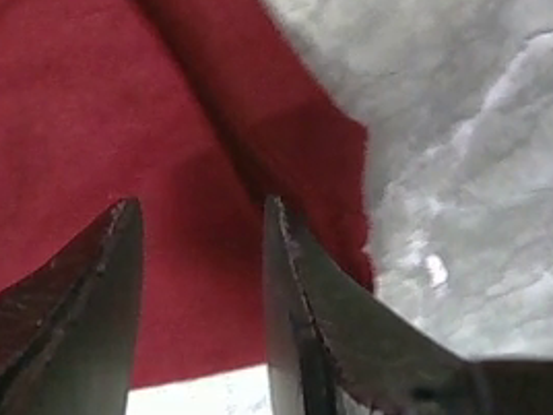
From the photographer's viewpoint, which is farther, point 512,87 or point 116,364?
point 512,87

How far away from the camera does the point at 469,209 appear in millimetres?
186

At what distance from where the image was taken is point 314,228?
0.586 feet

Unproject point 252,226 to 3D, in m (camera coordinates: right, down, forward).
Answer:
(-0.005, 0.004, 0.183)

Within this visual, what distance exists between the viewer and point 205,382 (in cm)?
20.1

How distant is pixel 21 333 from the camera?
8.2cm

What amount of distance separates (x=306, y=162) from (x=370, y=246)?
0.03 meters

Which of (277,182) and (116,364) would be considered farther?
(277,182)

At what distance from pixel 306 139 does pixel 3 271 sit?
7.9 centimetres

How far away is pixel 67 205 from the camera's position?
0.18 m

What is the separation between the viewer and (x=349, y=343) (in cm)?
8.0

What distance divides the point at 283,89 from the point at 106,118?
3.9cm

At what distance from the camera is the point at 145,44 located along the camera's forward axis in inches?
6.55

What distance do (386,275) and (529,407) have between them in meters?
0.16

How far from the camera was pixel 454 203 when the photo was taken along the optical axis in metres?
0.18

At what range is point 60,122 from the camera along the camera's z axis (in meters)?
0.18

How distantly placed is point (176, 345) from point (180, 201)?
37 mm

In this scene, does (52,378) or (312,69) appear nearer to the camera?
(52,378)

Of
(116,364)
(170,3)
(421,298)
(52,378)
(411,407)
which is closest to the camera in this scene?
(411,407)

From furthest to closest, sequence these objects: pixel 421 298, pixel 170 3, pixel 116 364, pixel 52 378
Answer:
1. pixel 421 298
2. pixel 170 3
3. pixel 116 364
4. pixel 52 378

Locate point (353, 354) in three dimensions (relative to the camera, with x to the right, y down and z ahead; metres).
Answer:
(0.007, 0.013, 0.076)

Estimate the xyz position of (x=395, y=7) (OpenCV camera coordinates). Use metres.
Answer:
(0.025, -0.043, 0.171)
